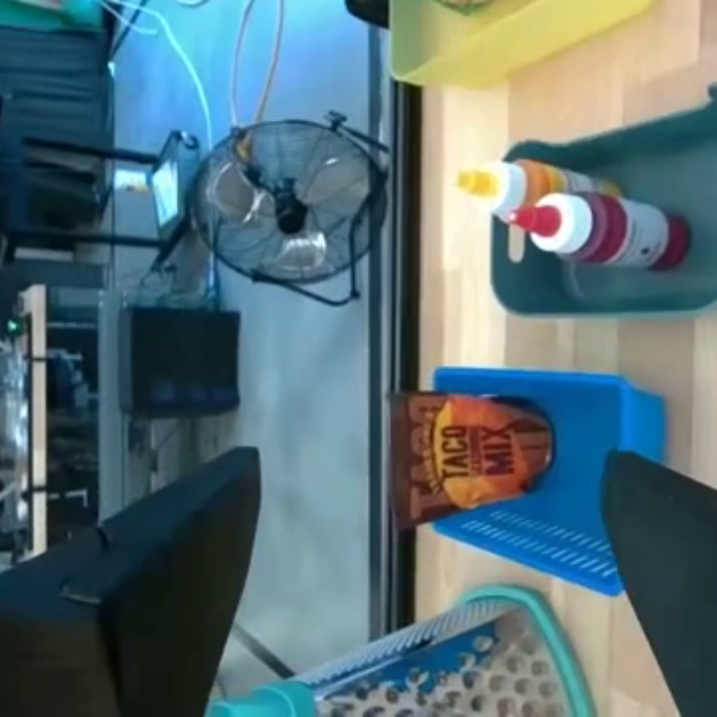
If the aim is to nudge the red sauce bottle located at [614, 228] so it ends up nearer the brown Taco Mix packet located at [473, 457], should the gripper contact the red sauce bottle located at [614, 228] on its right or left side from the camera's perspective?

right

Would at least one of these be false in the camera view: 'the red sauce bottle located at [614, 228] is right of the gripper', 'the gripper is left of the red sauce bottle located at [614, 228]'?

no

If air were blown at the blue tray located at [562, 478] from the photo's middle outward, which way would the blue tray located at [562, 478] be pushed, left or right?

right

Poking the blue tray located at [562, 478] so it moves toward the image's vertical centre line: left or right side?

right

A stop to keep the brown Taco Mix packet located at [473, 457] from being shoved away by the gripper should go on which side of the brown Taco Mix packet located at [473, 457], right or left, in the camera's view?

right

